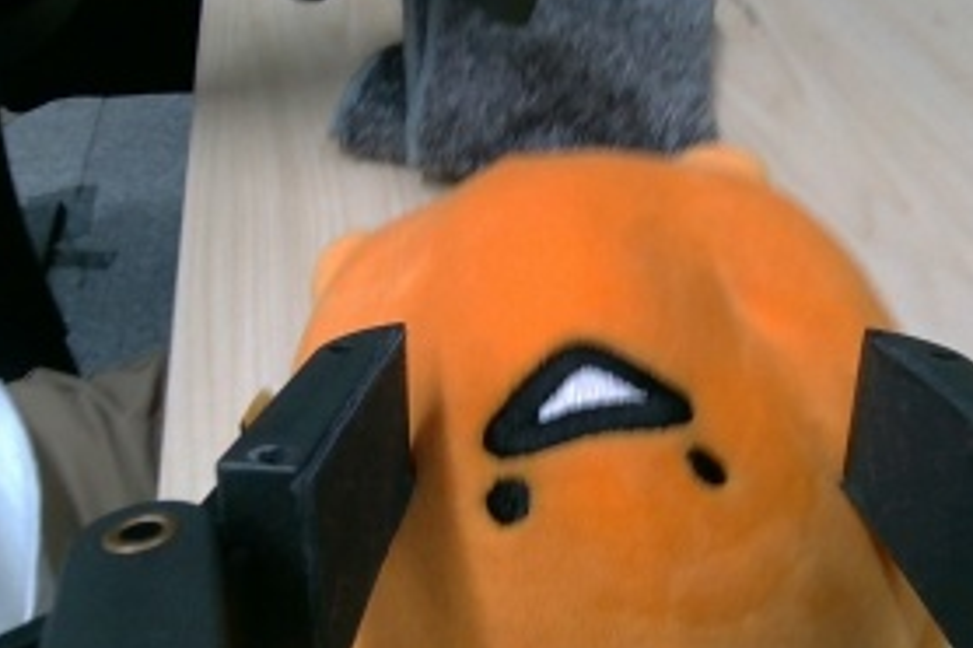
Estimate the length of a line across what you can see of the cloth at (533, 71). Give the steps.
Actual size ~ 14.9 cm
Edges: (352, 83), (711, 60)
Apparent size = sqrt((711 - 352)**2 + (83 - 60)**2) = 360 px
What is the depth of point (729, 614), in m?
0.089
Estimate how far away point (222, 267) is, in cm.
27.1
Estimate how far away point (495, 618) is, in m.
0.089
